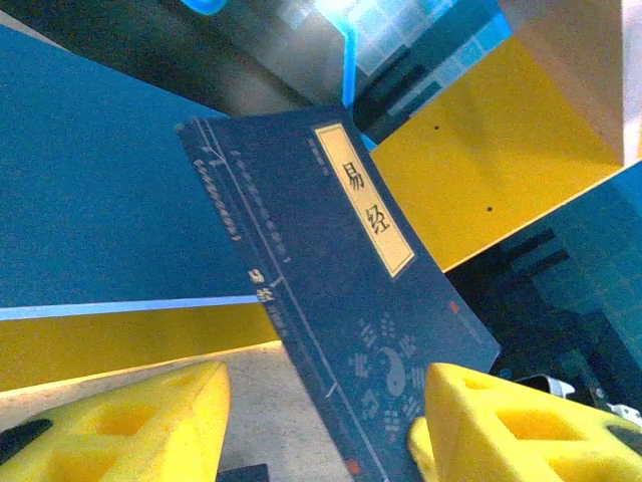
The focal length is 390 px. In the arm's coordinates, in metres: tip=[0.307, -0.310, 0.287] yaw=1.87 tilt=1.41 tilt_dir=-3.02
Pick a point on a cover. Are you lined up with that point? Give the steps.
Cover: pixel (351, 302)
Where the gripper would land if it went straight down: below the picture
Error right in the picture ≈ 0.047 m
Error up in the picture ≈ 0.072 m
Picture right, in the arm's axes = (cos(yaw), sin(yaw)) = (cos(1.87), sin(1.87)) = (-0.295, 0.956)
Picture up, in the arm's axes = (-sin(yaw), cos(yaw)) = (-0.956, -0.295)
Move = error right · picture right + error up · picture up = 0.047 · (-0.295, 0.956) + 0.072 · (-0.956, -0.295) = (-0.083, 0.024) m
Goal = tip + move = (0.307, -0.310) + (-0.083, 0.024) = (0.224, -0.286) m
Distance to move = √((-0.083)² + 0.024²) = 0.086 m
Lined up (within 0.02 m)? 0.086 ≥ 0.02, so no
